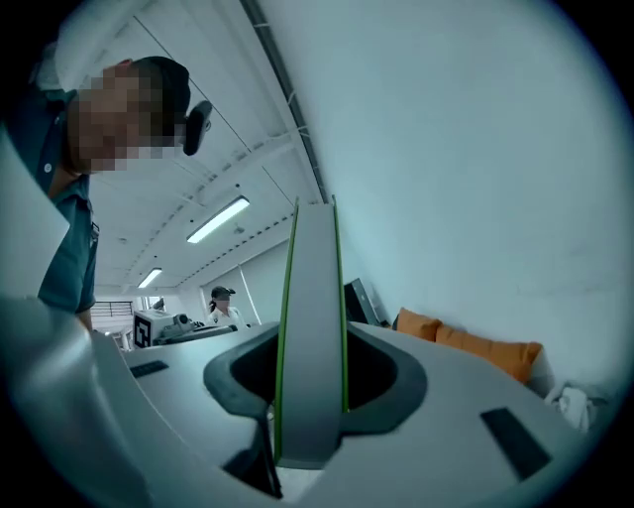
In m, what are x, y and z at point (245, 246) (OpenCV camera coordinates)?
(-1.803, -0.098, 3.476)

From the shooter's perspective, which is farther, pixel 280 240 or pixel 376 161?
pixel 280 240

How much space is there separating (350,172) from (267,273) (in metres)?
3.085

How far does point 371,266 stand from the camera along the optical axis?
1749mm

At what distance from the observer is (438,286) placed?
50.8 cm

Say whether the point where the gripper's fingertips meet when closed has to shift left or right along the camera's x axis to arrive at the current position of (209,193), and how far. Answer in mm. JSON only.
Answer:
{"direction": "left", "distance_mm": 1333}

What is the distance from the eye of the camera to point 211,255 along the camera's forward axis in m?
3.182

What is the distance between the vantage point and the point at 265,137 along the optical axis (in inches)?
54.86

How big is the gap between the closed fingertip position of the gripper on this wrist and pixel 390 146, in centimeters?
56.2

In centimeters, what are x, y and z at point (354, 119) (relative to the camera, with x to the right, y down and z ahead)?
(15.2, -55.6, 50.7)

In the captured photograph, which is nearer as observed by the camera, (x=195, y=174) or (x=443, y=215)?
(x=443, y=215)

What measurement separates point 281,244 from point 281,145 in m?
2.339

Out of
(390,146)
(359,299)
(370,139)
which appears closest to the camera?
(390,146)

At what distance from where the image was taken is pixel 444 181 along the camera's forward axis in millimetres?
286

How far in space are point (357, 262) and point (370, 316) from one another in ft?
3.629

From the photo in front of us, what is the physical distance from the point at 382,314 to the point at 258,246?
3021 mm

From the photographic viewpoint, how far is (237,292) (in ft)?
11.590

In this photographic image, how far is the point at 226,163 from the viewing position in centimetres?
144.5

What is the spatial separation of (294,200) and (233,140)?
5.345ft

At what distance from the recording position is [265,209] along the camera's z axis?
2655 millimetres

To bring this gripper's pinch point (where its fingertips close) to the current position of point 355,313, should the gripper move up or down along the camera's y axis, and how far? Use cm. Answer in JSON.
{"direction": "down", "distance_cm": 78.5}

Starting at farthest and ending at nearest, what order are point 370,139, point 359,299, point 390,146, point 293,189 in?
point 293,189, point 359,299, point 370,139, point 390,146

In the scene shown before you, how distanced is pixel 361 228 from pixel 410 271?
76.9 cm

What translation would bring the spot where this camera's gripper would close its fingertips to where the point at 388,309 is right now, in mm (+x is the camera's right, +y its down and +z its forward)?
(946, 726, 1704)

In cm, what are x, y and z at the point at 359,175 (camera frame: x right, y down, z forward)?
(24.3, -44.9, 82.0)

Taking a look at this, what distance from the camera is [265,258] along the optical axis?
3506 millimetres

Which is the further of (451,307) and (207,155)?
(207,155)
